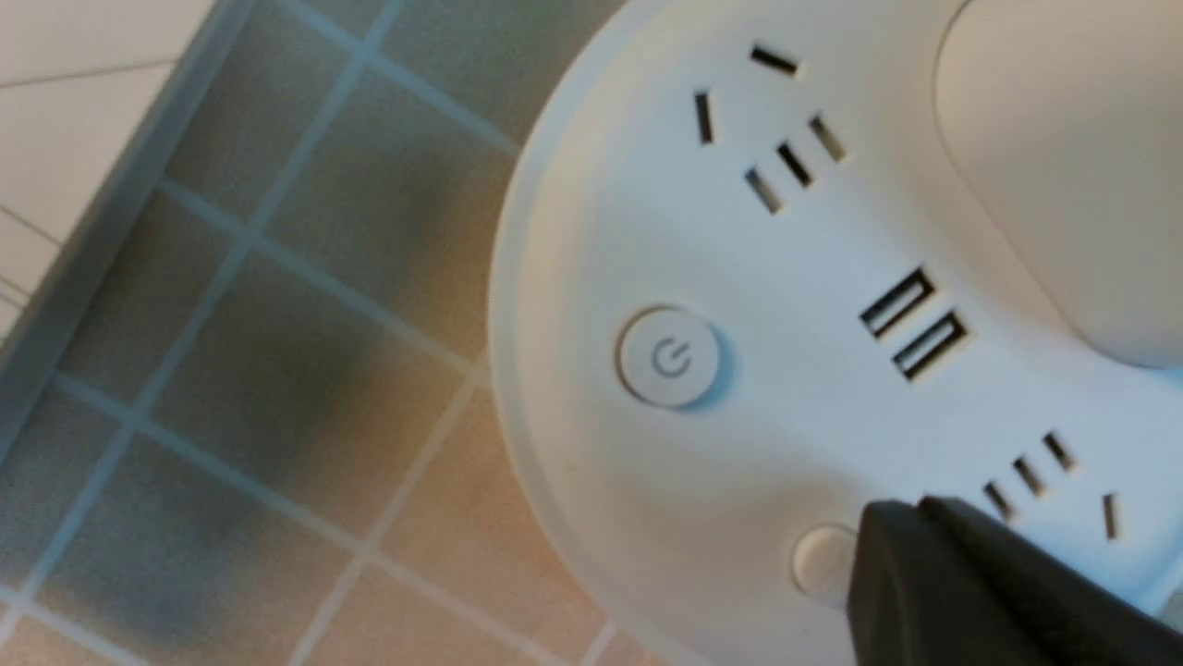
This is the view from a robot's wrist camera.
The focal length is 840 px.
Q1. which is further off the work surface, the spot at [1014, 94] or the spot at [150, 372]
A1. The spot at [1014, 94] is higher.

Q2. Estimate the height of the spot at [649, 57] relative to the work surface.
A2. Its height is 2.8 cm.

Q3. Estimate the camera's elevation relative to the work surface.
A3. The camera is at 15.5 cm.

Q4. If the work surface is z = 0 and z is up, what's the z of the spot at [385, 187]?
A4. It's 0.0 cm up.

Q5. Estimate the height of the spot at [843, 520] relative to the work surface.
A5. Its height is 3.1 cm.

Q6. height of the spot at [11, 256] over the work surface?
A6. It's 3.7 cm up.

